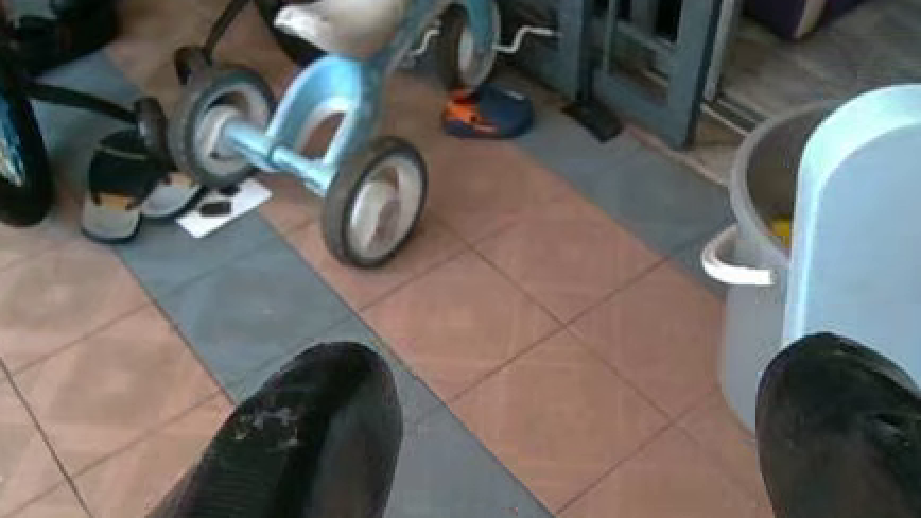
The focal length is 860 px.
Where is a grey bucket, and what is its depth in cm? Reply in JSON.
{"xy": [745, 257], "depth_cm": 85.3}
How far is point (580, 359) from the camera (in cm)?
109.7
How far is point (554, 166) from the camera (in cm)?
132.5
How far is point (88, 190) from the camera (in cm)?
124.5
